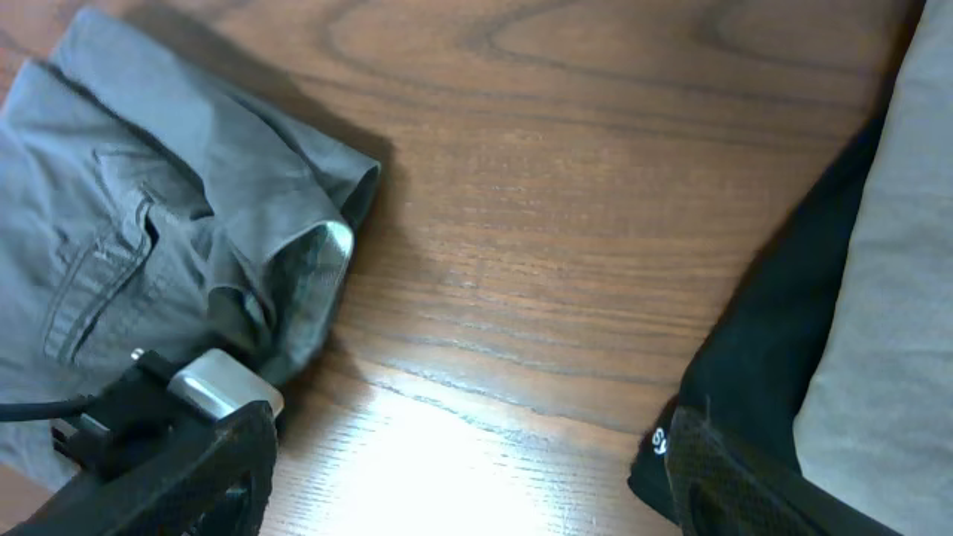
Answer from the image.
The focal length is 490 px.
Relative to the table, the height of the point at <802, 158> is 0 cm.
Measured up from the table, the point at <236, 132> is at 4 cm.
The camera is 30 cm above the table.
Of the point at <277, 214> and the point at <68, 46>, the point at <68, 46> is lower.
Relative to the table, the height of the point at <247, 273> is 5 cm.
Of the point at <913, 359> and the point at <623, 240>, the point at <913, 359> is higher.
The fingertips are 20 cm off the table.
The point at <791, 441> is 3 cm above the table.
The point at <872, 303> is 4 cm above the table.
